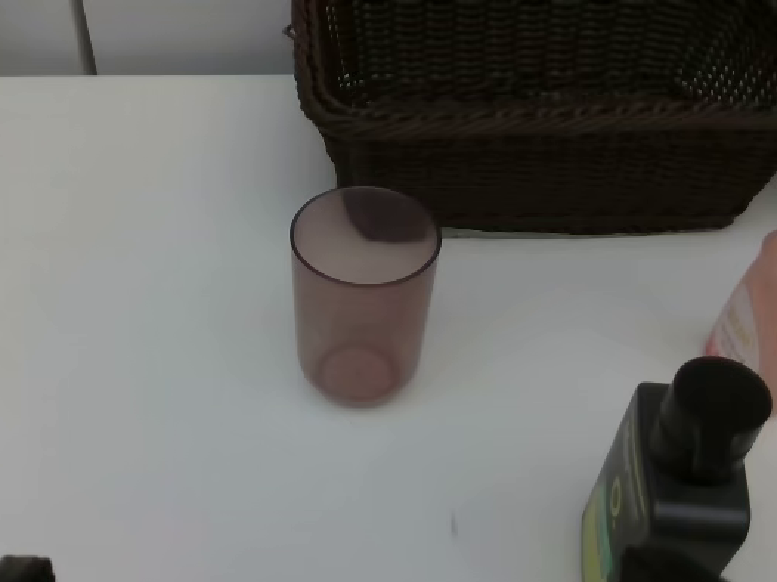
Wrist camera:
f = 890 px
The length of the cup is what? Roughly is fine.
I'd guess 4 inches.
check: width of the cup < 5.6 inches?
yes
Can you tell how far the cup is from the camera? Roughly is fine.
Estimated at 16 inches.
